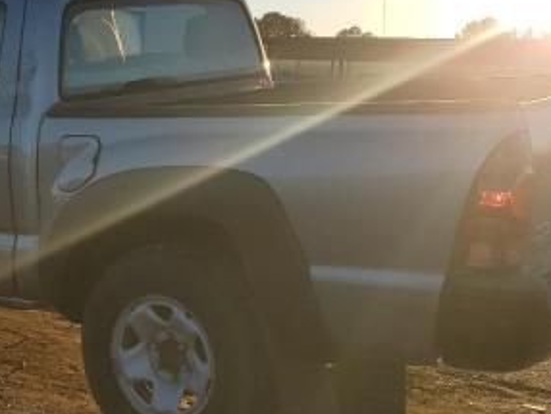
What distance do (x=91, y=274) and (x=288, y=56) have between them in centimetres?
795

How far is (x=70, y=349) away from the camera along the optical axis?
5.81m

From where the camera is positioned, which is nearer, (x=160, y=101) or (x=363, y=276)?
(x=363, y=276)

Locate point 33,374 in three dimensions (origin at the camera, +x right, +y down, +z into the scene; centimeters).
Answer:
(-121, 84, 530)

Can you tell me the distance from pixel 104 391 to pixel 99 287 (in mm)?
422

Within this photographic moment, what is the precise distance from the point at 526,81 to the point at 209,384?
1.84 m

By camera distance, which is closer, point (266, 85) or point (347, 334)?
point (347, 334)

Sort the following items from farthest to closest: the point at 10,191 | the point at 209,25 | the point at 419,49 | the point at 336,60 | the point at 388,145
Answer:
the point at 419,49
the point at 336,60
the point at 209,25
the point at 10,191
the point at 388,145

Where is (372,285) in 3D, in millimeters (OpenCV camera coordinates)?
(327, 269, 3729)

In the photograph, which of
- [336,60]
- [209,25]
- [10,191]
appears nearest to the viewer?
[10,191]

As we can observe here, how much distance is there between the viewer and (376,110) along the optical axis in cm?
367

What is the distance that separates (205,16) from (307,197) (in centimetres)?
210

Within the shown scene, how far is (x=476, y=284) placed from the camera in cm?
353

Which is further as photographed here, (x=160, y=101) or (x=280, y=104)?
(x=160, y=101)

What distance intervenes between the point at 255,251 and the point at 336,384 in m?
1.43

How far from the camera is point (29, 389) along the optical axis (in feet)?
16.5

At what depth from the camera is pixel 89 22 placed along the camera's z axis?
15.8ft

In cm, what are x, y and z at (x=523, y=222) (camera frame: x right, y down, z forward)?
(78, 5, 354)

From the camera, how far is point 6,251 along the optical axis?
461 centimetres

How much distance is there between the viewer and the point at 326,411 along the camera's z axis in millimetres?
4911

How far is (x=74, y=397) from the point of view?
4.96 metres

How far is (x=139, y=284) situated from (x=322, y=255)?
0.76 metres

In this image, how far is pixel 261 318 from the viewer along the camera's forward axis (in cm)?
398
